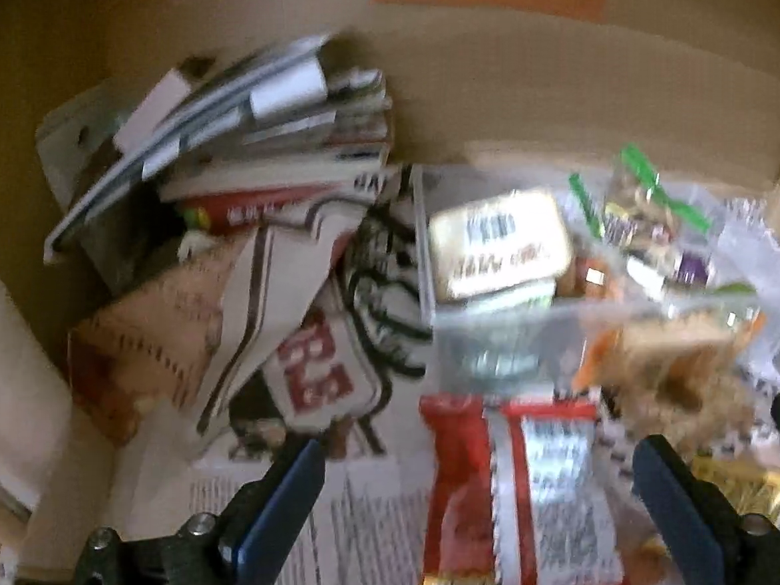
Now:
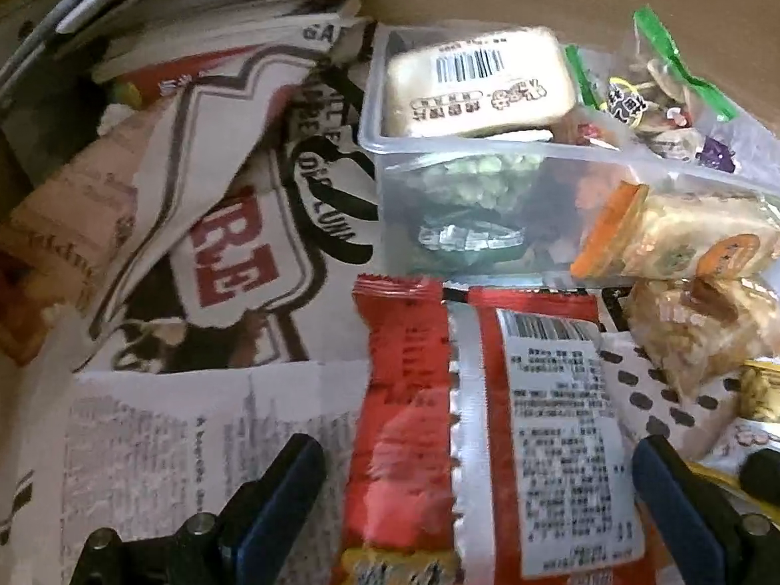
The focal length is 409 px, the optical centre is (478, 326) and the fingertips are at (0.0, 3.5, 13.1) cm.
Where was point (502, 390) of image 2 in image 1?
[525, 473]
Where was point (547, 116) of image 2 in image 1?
[552, 272]
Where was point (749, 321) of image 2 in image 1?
[711, 409]
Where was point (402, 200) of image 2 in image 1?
[449, 342]
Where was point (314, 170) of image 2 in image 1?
[371, 296]
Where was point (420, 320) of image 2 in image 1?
[469, 428]
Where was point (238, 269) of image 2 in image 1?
[321, 384]
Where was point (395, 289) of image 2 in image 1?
[450, 407]
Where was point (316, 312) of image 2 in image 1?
[389, 420]
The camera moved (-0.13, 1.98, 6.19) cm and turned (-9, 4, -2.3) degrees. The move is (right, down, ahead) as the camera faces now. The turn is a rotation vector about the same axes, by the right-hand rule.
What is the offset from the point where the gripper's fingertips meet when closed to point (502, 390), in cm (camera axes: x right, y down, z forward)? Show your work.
In image 1: (525, 473)
Lens distortion: too large to triangulate
Estimated depth ≈ 11.1 cm
Right of the camera = (x − centre x) × depth / focal length = (502 − 478) × 11.1 / 409 = 0.7 cm
Down from the camera = (y − centre y) × depth / focal length = (390 − 326) × 11.1 / 409 = 1.7 cm
From the fingertips = (right, down, depth) − fingertips = (0.7, 1.7, 11.1) − (0.0, 3.5, 13.1) = (0.7, -1.8, -2.0) cm
If I closed now, would that point be between the fingertips? no
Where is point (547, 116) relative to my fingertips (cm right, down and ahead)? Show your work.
In image 1: (552, 272)
Lens distortion: too large to triangulate
Estimated depth ≈ 13.2 cm
Right of the camera ≈ 2.5 cm
Down from the camera ≈ -7.6 cm
From the fingertips = (right, down, depth) − fingertips = (2.5, -7.6, 13.2) − (0.0, 3.5, 13.1) = (2.5, -11.1, 0.1) cm
If I closed now, would that point be between the fingertips? no
